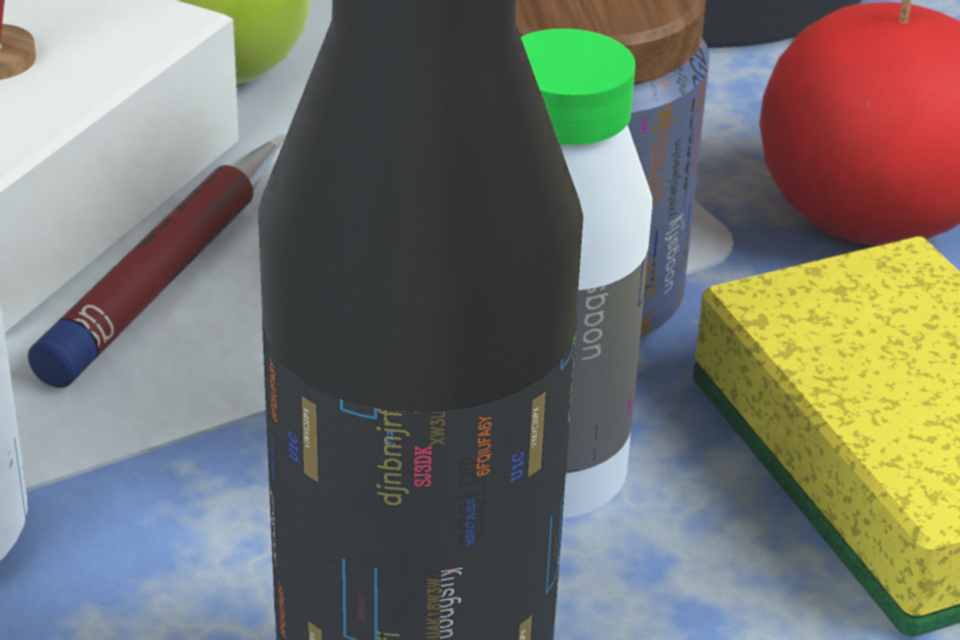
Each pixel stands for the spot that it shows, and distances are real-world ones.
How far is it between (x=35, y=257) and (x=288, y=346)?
216mm

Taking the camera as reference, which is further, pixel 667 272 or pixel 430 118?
pixel 667 272

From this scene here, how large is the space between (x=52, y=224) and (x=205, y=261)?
0.162ft

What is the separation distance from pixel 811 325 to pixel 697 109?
0.064 meters

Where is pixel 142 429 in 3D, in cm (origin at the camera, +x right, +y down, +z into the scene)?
(-8.9, 2.9, 53.9)

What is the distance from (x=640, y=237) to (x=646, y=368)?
9.6 centimetres

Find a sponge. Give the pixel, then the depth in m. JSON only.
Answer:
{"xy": [854, 410], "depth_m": 0.506}

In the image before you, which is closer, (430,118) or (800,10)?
(430,118)

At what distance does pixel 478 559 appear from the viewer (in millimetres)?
394

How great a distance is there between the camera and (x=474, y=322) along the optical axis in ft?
1.177

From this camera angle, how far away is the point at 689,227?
1.859 ft

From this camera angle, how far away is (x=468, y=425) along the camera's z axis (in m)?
0.372

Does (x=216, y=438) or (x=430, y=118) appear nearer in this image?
(x=430, y=118)

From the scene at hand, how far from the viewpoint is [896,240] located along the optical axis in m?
0.600

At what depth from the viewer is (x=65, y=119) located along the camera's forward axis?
57.3 cm

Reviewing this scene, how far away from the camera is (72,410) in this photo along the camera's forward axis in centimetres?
54.5

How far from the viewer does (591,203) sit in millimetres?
466

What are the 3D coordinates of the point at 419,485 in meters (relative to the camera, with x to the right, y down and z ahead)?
(-0.011, 0.031, 0.379)
